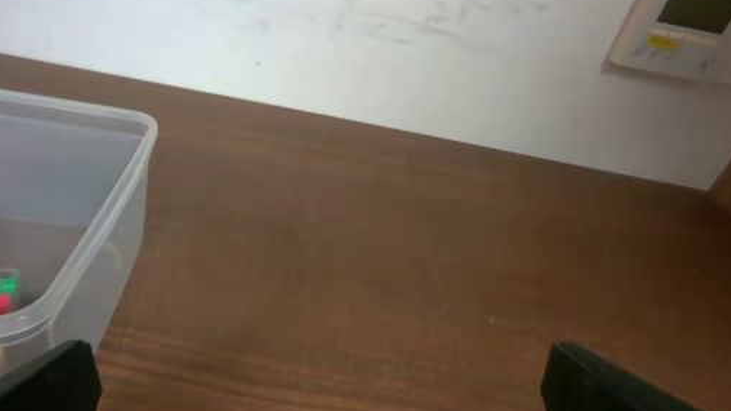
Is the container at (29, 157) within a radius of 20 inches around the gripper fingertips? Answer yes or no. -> Yes.
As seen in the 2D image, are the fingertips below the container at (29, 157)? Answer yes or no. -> Yes.
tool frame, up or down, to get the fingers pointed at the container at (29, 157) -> Down.
